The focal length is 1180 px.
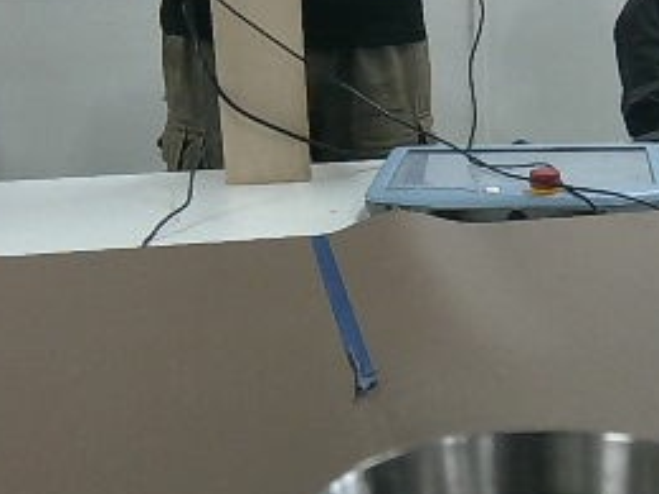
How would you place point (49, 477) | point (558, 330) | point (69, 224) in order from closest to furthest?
point (49, 477)
point (558, 330)
point (69, 224)

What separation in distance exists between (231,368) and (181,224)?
665 millimetres

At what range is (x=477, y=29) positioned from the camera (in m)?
2.628

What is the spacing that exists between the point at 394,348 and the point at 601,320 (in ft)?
0.340

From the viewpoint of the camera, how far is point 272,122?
1314 mm

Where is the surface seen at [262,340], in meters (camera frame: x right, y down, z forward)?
(-0.031, 0.044, 0.557)

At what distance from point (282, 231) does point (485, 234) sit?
0.444 metres

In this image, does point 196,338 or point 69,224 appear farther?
point 69,224

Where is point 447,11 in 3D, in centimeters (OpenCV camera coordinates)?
(26.2, -52.2, 261.9)

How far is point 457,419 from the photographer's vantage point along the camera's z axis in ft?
1.507

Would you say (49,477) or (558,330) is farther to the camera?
(558,330)

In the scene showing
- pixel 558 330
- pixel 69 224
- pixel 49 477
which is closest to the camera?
pixel 49 477

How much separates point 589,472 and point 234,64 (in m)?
1.112

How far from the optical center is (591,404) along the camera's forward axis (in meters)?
0.464

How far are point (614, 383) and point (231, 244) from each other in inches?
11.73

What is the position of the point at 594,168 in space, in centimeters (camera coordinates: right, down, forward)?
(27.2, -8.1, 119.6)

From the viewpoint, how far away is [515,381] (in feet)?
1.613

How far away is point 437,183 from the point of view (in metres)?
1.173

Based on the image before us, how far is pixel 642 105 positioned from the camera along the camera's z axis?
1905 mm

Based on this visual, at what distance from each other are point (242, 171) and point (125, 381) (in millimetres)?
819

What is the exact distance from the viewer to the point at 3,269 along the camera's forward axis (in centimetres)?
68.8

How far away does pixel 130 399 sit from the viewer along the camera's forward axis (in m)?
0.500
